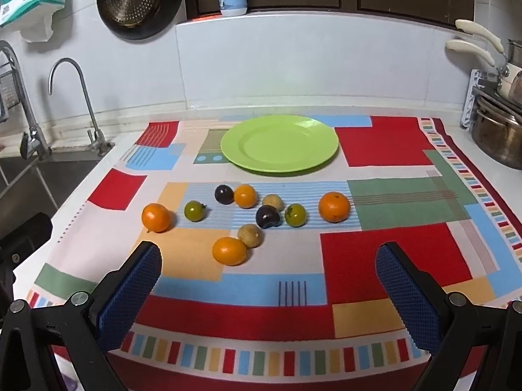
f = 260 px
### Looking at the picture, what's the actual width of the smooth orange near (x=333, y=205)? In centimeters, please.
approximately 4.0 cm

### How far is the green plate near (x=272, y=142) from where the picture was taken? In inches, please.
approximately 19.7 in

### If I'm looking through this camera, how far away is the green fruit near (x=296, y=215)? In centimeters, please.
approximately 31.2 cm

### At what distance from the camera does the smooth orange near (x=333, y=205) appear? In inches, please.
approximately 12.3 in

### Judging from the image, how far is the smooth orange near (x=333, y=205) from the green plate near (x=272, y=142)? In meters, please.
approximately 0.223 m

